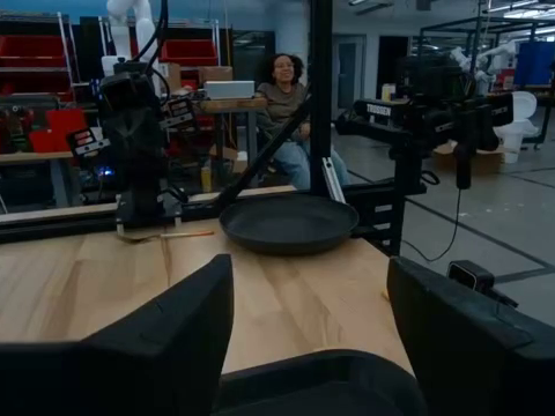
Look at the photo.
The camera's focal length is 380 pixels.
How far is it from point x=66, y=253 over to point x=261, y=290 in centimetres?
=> 36.1
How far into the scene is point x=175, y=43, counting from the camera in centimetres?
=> 452.1
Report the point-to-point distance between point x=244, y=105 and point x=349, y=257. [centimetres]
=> 189.3
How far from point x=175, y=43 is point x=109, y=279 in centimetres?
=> 458.6
